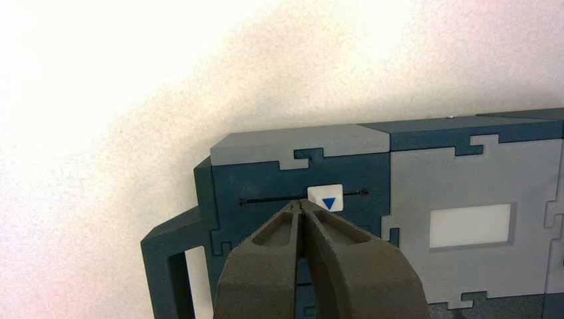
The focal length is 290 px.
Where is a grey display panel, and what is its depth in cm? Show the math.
Position in the image: (469, 226)
Endpoints: (382, 221), (544, 222)
Span in pixels = √((544 − 382)² + (222 − 221)²) = 162 px
Real span ≈ 9.8 cm
Depth = focal length × real span / span in pixels = 290 × 9.8 / 162 = 17.5 cm
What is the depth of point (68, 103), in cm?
23.2
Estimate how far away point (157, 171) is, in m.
0.245
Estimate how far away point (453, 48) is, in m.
0.232
